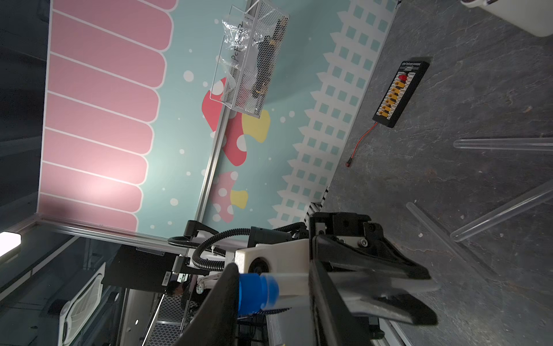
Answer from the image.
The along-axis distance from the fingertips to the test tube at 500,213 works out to 14.9 cm.
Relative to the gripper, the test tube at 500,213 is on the right.
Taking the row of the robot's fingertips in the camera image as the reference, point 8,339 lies below it.
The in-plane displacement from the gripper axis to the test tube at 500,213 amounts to 30.8 cm to the right and 8.1 cm down.
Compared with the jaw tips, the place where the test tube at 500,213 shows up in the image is higher.
